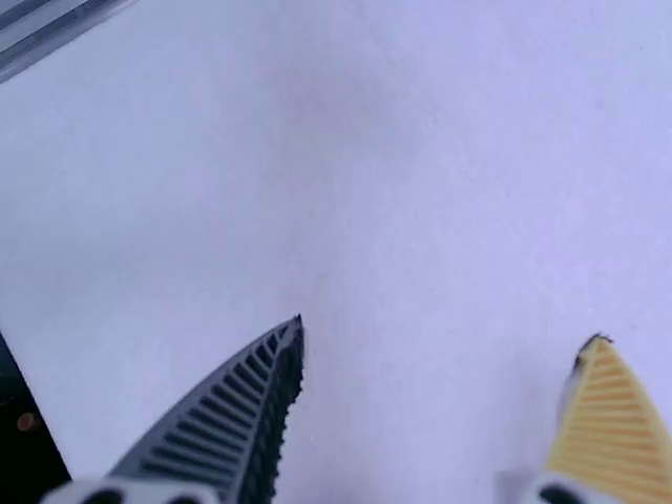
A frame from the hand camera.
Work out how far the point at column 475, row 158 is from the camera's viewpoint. Approximately 25.6 cm
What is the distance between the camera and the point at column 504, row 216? Approximately 25.5 cm
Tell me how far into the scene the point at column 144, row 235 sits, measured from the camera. Approximately 25.4 cm
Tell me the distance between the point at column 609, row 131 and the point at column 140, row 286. Approximately 26.3 cm
